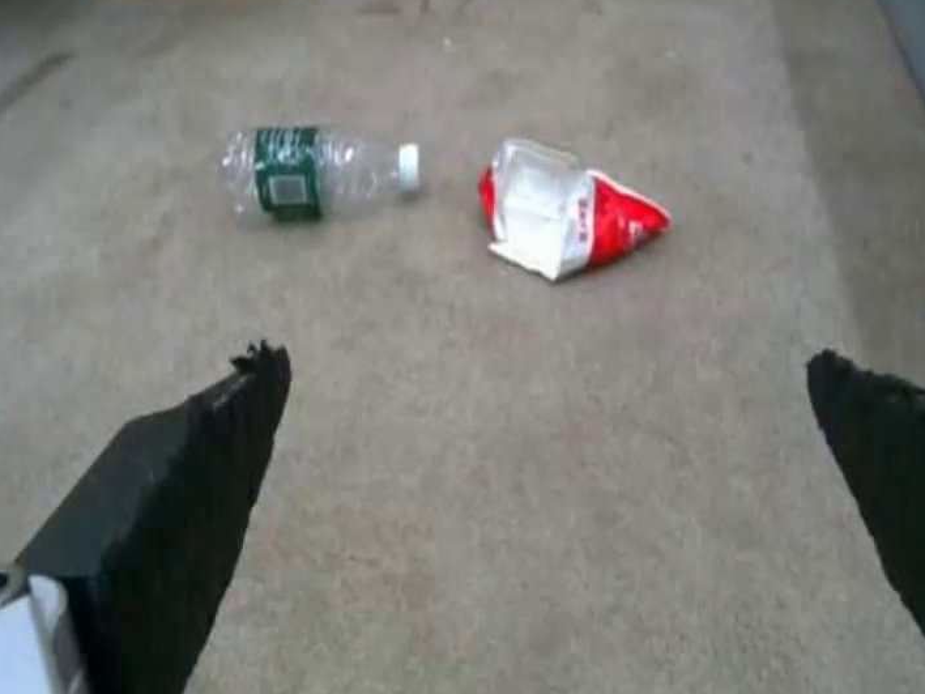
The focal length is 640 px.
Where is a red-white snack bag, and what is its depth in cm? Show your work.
Pixel: (563, 208)
Endpoints: (482, 174), (622, 256)
Apparent span = sqrt((622 - 482)^2 + (256 - 174)^2) = 162 px
True span ≈ 13.4 cm
Depth = focal length * true span / apparent span = 640 * 13.4 / 162 = 52.9 cm
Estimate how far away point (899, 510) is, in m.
0.098
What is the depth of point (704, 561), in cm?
36.4
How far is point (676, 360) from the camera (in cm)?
46.2
